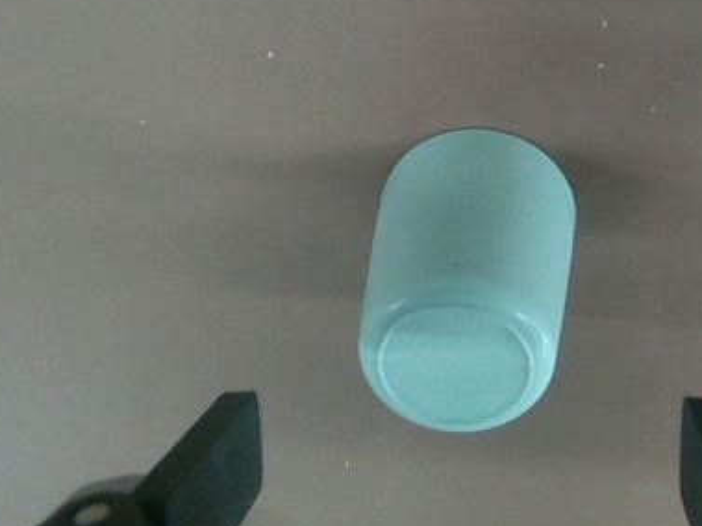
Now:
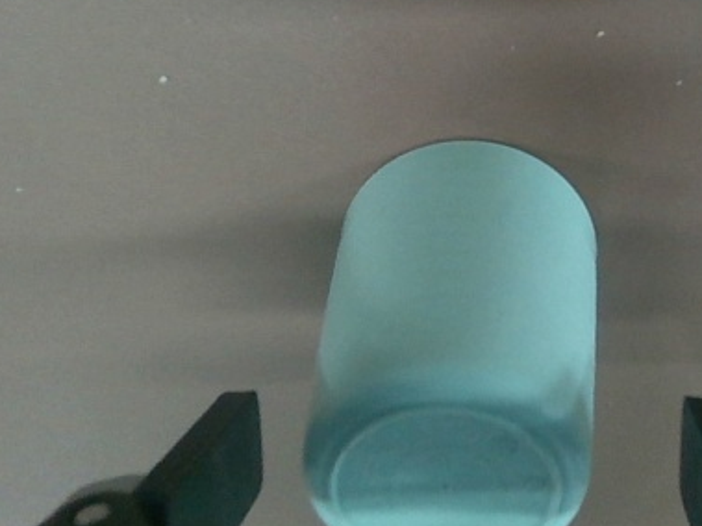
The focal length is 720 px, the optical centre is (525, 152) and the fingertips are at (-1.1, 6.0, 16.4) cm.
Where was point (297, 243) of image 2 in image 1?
[345, 196]
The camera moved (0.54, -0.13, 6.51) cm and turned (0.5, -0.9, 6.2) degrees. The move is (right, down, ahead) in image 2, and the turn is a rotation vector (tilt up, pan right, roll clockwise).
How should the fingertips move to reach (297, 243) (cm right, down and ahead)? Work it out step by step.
Match in image 1: (345, 196)
Lens distortion: small
With the camera's turn undone = (345, 196) rotated by (-0.5, 0.9, -6.2) degrees = (363, 221)
Disparity in x = 363 - 297 = 66 px
Pixels from centre = 363 - 525 = -162 px
Depth = (focal length * move right - pixels from centre * move ahead) / disparity = (720 * 0.54 - (-162) * 6.51) / 66 = (388.8 - (-1054.62)) / 66 = 1443.42 / 66 = 21.9 cm
Right of the camera = (x - centre x) * depth / focal length = (297 - 525) * 21.9 / 720 = -6.9 cm
Down from the camera = (y - centre y) * depth / focal length = (243 - 152) * 21.9 / 720 = 2.8 cm
From the fingertips = (right, down, depth) - fingertips = (-6.9, 2.8, 21.9) - (-1.1, 6.0, 16.4) = (-5.8, -3.2, 5.5) cm
Is that point where the fingertips would close? no
